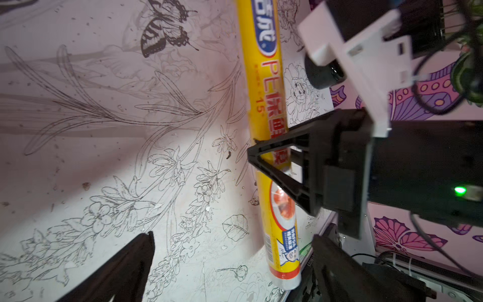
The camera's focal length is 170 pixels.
(1) How far forward is the gripped roll at x=269, y=105, measured from the fingertips along where the gripper points? Answer in a sentence.
Solution: For the fingertips to be even with the gripped roll at x=269, y=105, the arm must advance 9.0 centimetres.
(2) how much do i slide the jaws over and up or down so they're lined up on the gripped roll at x=269, y=105
Answer in a sentence.
Solution: The alignment correction needed for the gripped roll at x=269, y=105 in the gripper frame is 3.2 centimetres to the right and 5.1 centimetres up.
